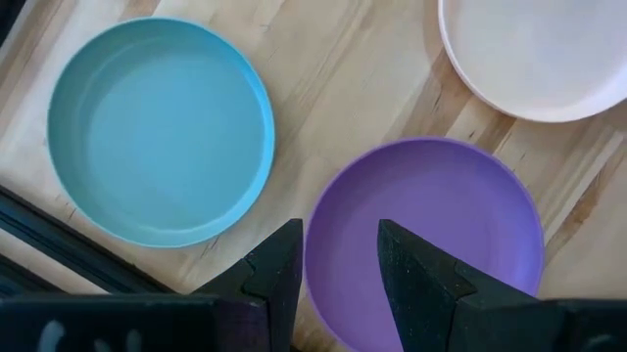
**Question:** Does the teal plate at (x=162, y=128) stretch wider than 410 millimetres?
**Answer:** No.

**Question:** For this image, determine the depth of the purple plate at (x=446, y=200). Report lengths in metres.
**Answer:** 0.276 metres, roughly.

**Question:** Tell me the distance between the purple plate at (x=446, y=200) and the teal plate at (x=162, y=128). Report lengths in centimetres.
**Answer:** Somewhere around 25.4 centimetres.

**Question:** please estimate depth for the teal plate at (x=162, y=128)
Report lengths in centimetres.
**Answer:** The camera is 27.2 centimetres from the teal plate at (x=162, y=128).

